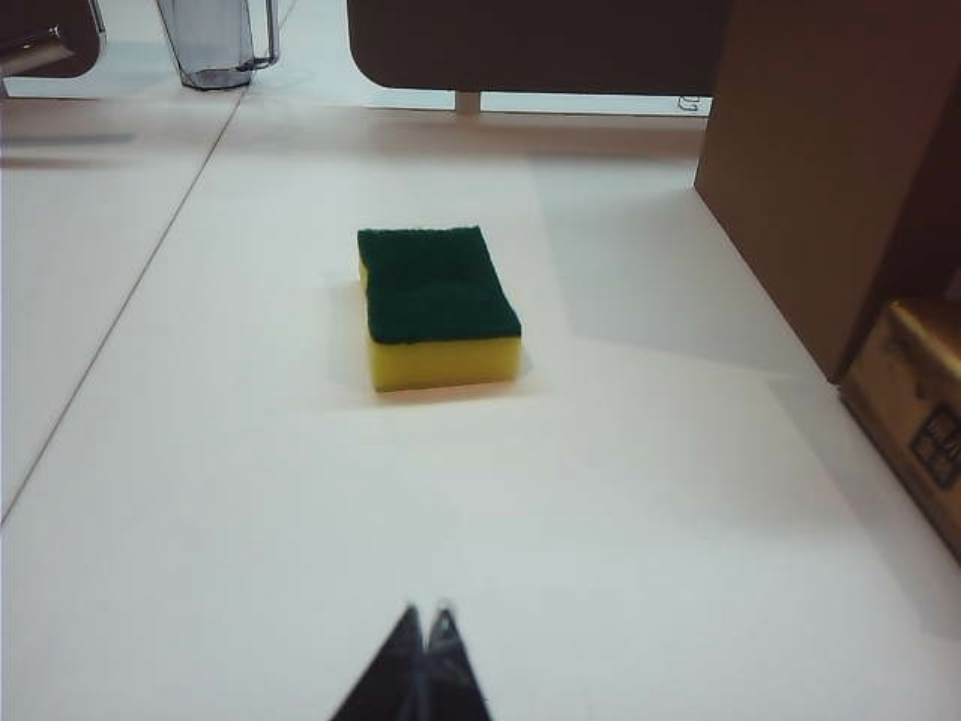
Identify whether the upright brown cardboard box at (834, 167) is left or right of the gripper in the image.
Right.
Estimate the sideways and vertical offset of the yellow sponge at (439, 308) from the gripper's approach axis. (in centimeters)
Left 1.9 cm / down 5.4 cm.
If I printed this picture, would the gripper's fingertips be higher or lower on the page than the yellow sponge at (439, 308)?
Lower.
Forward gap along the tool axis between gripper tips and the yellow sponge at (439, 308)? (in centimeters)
22.8 cm.
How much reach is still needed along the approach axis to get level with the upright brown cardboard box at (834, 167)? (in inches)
10.7 in.
